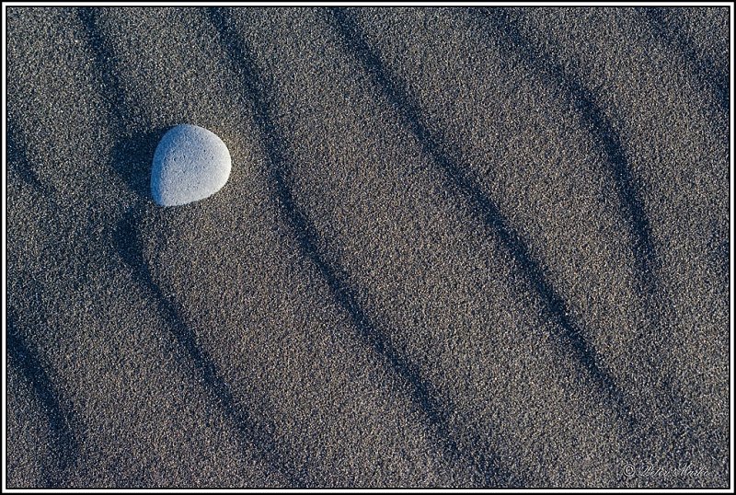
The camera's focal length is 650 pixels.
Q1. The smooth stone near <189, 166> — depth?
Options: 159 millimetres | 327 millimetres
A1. 327 millimetres

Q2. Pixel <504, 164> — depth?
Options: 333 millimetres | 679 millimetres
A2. 333 millimetres

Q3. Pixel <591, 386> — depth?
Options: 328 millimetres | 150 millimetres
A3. 328 millimetres

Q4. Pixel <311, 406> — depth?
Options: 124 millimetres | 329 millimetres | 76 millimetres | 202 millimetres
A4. 329 millimetres

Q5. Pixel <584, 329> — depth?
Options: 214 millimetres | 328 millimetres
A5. 328 millimetres

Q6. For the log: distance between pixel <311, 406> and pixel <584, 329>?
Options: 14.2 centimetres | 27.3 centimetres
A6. 14.2 centimetres

